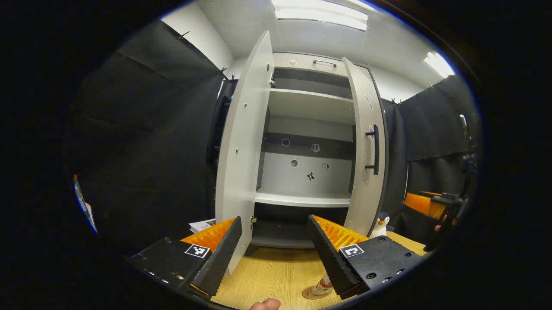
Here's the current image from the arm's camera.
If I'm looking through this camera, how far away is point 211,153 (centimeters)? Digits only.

104.4

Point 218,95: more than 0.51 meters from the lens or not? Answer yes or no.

Yes.

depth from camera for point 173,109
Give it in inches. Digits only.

24.4

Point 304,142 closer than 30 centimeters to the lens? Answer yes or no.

No.

